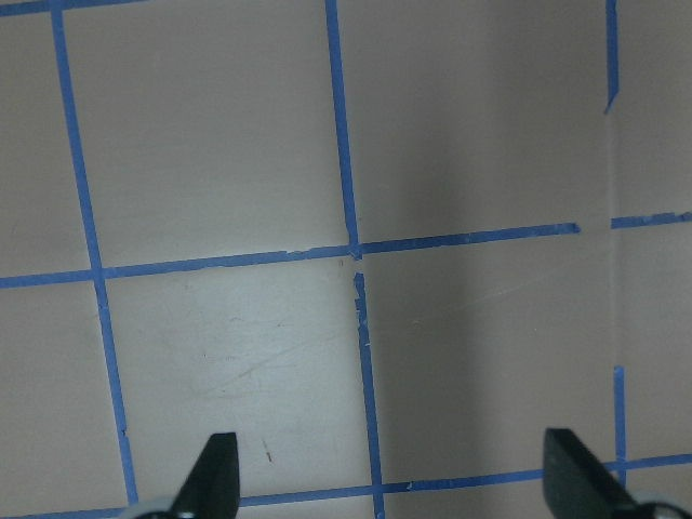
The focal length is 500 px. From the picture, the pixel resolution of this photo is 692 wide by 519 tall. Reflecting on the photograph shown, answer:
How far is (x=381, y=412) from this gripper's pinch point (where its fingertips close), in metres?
0.33

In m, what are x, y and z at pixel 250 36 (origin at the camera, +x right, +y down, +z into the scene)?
(-0.086, -0.197, 0.438)

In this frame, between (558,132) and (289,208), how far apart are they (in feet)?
0.82

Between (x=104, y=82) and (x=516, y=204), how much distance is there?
0.38 meters

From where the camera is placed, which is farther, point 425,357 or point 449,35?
point 425,357

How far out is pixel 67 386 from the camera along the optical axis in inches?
18.82

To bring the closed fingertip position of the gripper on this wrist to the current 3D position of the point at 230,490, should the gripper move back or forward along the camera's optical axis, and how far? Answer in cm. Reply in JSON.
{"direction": "back", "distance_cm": 2.3}

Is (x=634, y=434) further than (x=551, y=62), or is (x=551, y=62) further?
(x=634, y=434)

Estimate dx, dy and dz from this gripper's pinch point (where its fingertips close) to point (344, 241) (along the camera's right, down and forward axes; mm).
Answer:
(-17, -76, 301)

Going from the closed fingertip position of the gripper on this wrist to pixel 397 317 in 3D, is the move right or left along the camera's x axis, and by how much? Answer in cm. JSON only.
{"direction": "right", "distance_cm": 3.3}

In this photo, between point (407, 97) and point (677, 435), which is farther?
point (677, 435)

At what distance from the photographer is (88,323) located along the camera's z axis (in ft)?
1.54

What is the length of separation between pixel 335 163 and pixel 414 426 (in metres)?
0.26

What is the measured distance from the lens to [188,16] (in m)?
0.44

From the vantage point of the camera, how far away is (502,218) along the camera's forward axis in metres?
0.46

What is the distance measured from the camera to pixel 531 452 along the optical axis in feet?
1.60

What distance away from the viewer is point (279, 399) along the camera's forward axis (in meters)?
0.48

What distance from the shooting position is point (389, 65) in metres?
0.44

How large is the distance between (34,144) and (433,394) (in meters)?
0.43

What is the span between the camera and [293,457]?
0.49 m

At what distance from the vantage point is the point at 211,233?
1.509 feet

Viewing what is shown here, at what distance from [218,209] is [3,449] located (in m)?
0.32

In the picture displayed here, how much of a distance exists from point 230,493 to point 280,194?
0.34 meters

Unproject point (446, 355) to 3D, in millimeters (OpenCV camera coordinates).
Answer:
(92, 89, 475)

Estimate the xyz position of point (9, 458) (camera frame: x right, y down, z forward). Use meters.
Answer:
(-0.332, 0.193, 0.487)
